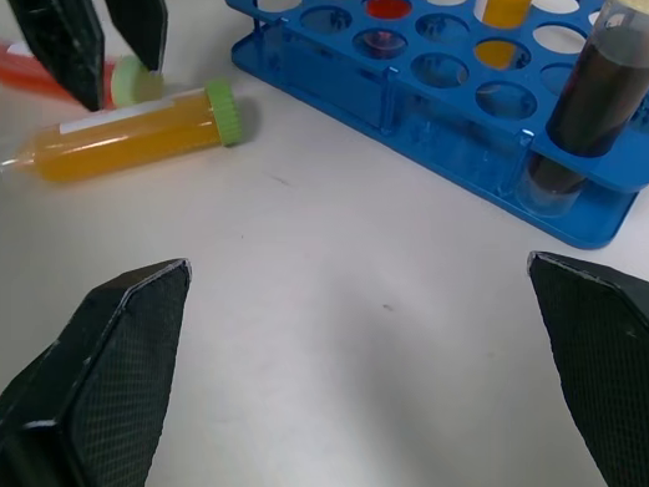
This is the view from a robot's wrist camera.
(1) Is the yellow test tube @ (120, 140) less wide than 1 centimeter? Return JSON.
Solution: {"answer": false}
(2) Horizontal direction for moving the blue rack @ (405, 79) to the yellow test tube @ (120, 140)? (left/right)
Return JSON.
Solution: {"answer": "left"}
